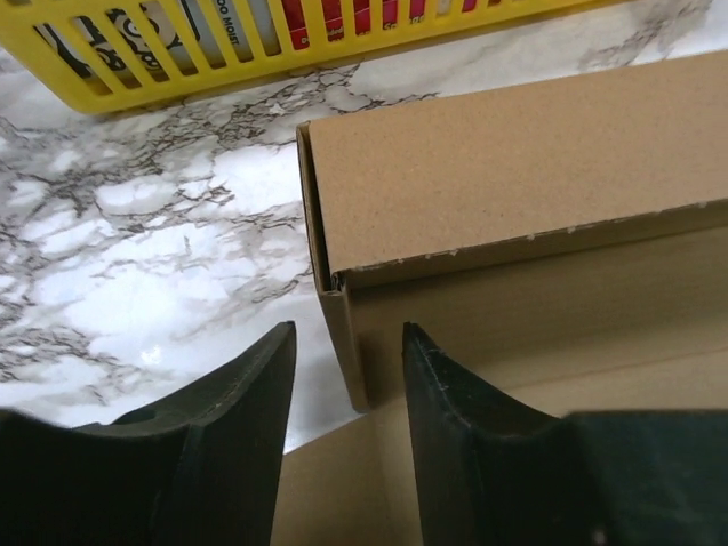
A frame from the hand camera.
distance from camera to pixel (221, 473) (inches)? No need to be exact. 3 in
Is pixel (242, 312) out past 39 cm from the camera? no
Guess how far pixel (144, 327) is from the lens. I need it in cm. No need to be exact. 19 cm
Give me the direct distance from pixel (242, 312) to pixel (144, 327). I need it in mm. 42 mm
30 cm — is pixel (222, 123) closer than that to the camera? yes
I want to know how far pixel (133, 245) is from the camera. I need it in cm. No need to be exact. 21 cm
